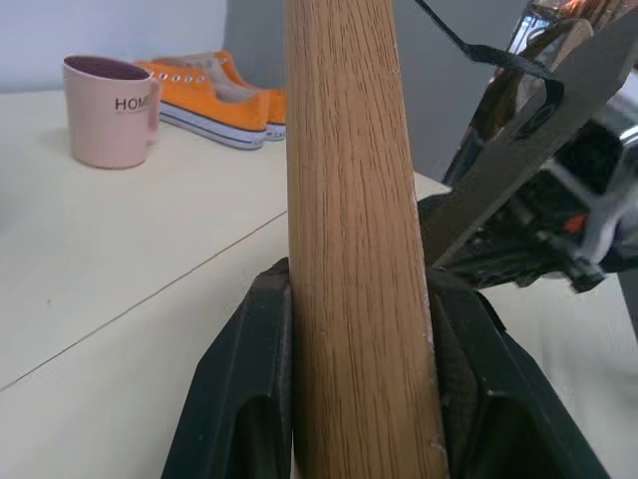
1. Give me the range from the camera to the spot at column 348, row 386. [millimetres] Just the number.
70
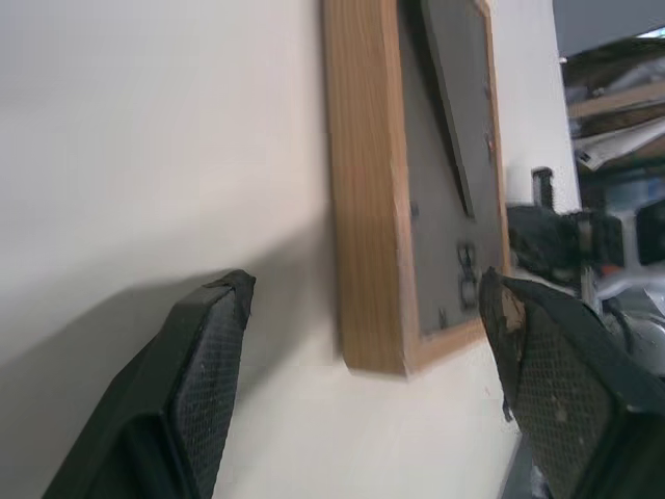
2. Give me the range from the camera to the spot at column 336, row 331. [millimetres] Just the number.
140
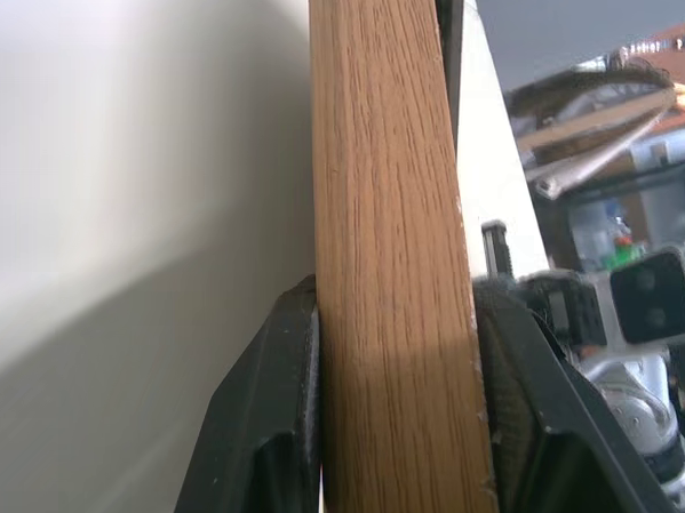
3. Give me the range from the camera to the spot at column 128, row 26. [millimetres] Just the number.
115
